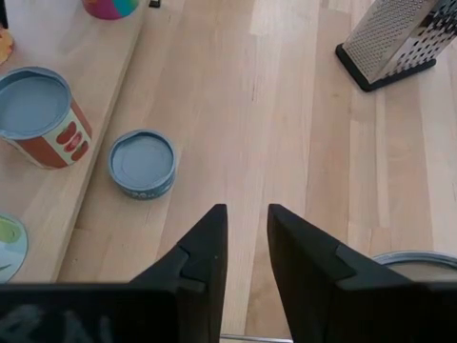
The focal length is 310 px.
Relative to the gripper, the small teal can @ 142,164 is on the left.
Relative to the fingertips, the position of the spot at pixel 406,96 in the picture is higher.
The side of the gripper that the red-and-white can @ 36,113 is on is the left.
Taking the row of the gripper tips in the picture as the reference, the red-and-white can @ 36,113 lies above it.
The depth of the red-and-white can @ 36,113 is 0.234 metres.
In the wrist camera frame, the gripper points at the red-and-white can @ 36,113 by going up.
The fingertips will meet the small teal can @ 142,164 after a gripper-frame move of 0.086 metres to the left, 0.043 metres down and 0.187 metres forward.
